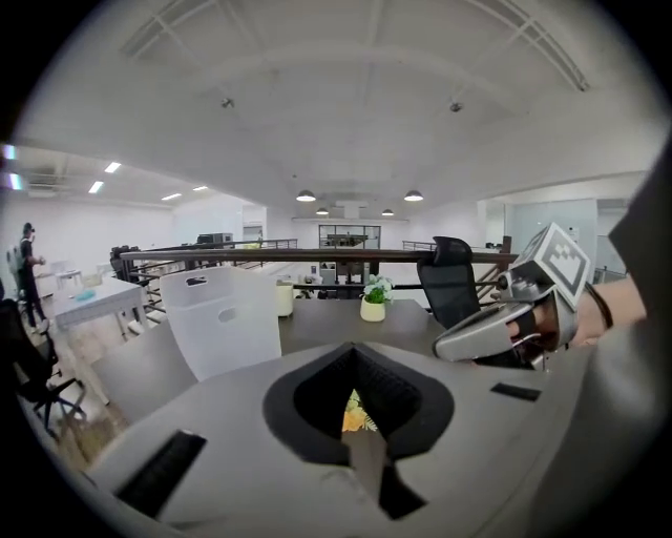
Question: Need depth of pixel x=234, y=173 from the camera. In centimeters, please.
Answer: 282 cm

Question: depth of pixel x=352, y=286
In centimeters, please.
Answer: 95 cm

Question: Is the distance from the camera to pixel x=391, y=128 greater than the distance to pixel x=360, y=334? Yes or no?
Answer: yes

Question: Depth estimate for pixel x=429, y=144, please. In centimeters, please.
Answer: 296 cm

